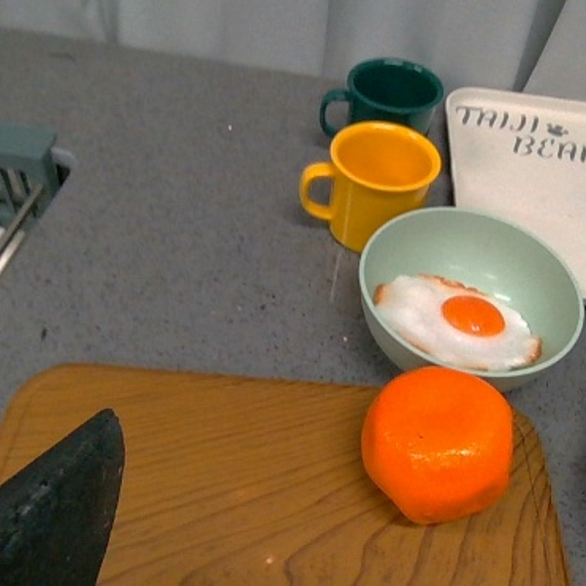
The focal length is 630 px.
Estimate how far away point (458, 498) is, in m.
0.286
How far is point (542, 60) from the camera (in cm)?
58.6
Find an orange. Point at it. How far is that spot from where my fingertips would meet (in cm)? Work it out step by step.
Where the fingertips would meet: at (386, 434), depth ≈ 10.2 cm
Orange: at (437, 429), depth ≈ 28.9 cm
Ahead = object depth - fingertip depth = 28.9 - 10.2 = 18.7 cm
Right of the fingertips ≈ 4.3 cm
Down from the fingertips ≈ 3.2 cm
Total distance = √(ahead² + right² + down²) = √(18.7² + 4.3² + 3.2²) = 19.5 cm
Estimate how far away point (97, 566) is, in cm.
9.2
